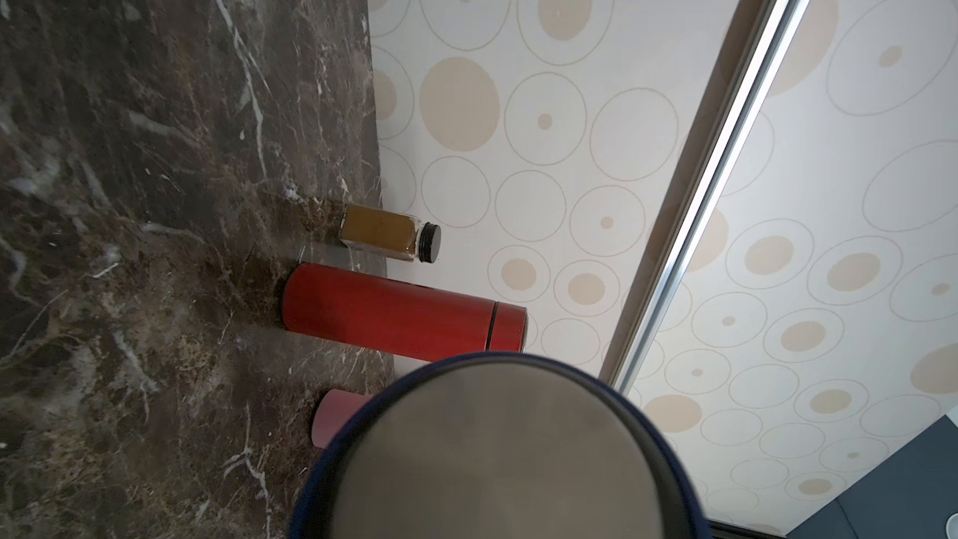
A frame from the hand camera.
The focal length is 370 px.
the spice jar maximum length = 11.2 centimetres
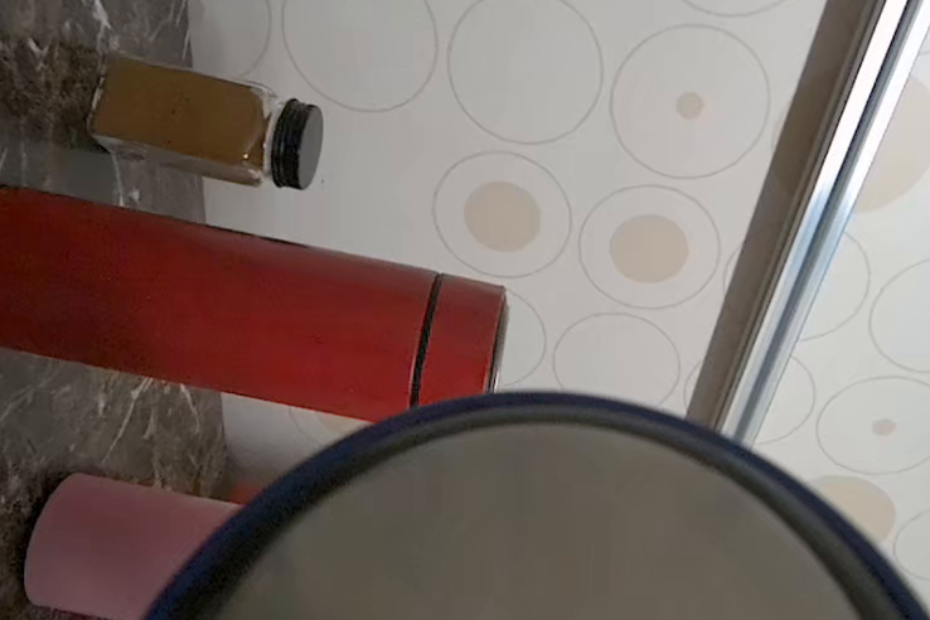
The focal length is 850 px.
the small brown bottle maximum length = 11.2 centimetres
